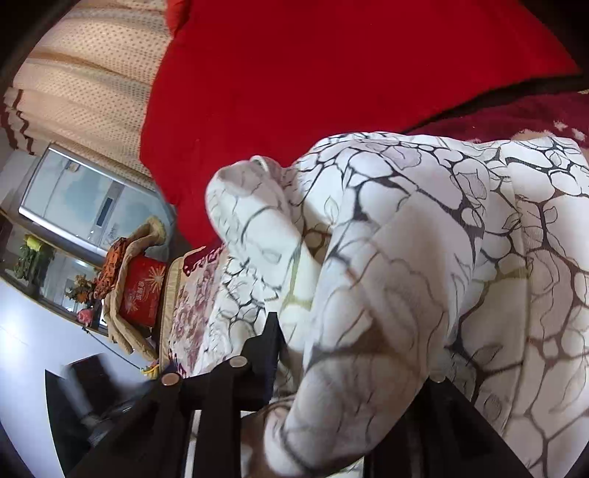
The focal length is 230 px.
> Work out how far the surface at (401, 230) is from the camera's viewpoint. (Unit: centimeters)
7.0 centimeters.
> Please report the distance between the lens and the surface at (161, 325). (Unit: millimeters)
It's roughly 803 millimeters from the lens.
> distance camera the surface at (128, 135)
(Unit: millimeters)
The surface at (128, 135) sits about 777 millimeters away.
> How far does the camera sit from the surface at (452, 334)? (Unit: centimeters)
I'd estimate 9.3 centimeters.
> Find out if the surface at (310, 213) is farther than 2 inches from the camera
yep
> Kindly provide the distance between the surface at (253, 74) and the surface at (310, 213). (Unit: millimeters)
Around 331 millimeters.
